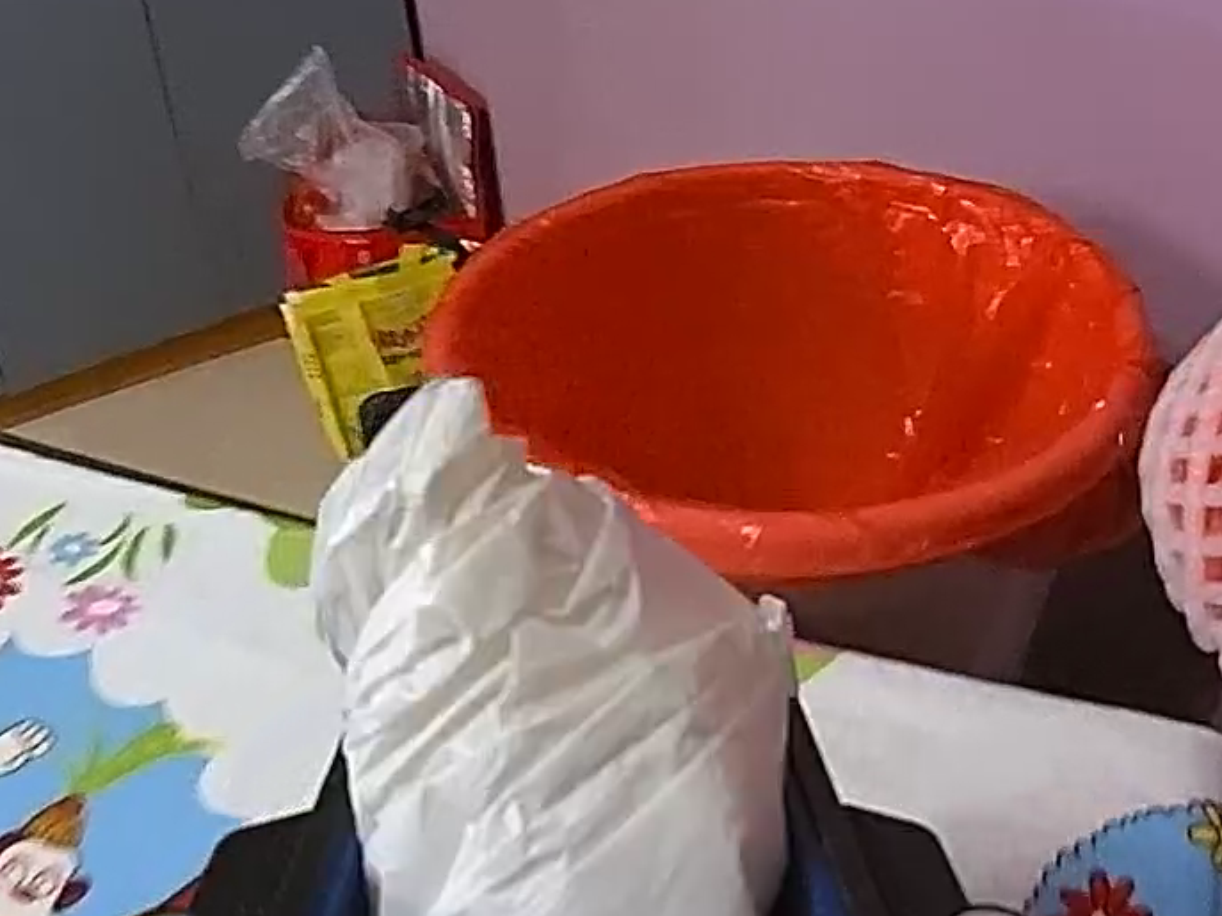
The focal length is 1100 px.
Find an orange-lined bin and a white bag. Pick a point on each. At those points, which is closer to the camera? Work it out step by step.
Orange-lined bin: at (826, 367), depth ≈ 51.5 cm
White bag: at (568, 705), depth ≈ 8.7 cm
Depths: 8.7 < 51.5
Closer: white bag
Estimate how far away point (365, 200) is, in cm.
158.0
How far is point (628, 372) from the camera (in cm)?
49.0
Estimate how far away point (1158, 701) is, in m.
0.51
